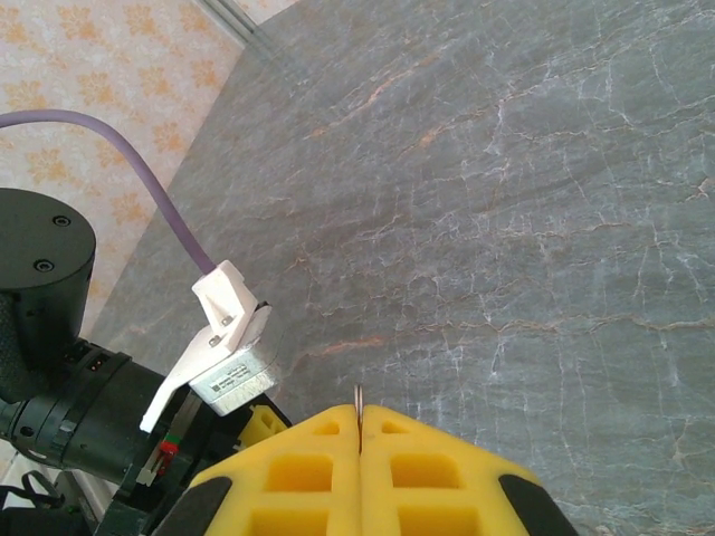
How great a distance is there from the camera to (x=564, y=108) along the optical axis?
27.5 centimetres

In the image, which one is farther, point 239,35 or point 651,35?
point 239,35

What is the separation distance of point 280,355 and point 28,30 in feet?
2.334

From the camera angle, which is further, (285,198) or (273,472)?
(285,198)

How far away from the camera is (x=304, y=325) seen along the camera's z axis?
1.137 ft

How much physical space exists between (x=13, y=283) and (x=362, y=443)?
163 mm

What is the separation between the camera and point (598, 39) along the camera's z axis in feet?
0.924

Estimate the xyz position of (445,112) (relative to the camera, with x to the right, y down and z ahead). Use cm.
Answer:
(6.7, -12.2, 35.0)

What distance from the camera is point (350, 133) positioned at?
0.430 m

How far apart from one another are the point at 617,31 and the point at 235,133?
1.655ft

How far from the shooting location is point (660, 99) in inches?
9.29

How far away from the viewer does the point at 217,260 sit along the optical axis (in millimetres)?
494

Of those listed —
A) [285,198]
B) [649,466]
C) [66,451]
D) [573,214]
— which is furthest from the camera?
[285,198]

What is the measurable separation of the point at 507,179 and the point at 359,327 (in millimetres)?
140

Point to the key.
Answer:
(358,408)

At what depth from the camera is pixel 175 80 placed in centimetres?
76.2

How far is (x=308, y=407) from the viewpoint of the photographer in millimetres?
304

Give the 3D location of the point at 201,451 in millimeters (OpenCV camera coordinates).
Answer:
(-77, 90, 208)
